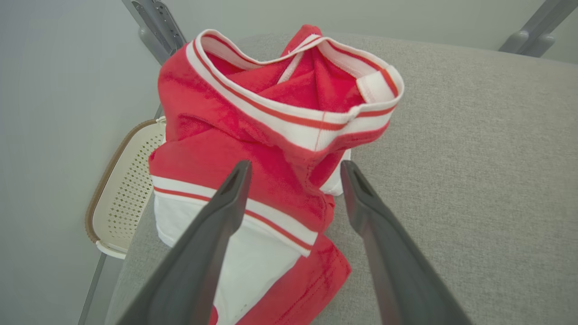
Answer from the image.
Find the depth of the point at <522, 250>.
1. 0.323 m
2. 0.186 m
2.
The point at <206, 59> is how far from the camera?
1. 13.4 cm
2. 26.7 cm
1.
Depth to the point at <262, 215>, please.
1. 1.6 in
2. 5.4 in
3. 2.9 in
2.
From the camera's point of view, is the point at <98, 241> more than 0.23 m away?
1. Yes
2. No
1.
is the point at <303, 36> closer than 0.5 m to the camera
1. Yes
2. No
1.
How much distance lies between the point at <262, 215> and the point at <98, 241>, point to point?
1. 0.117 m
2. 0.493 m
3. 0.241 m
2.
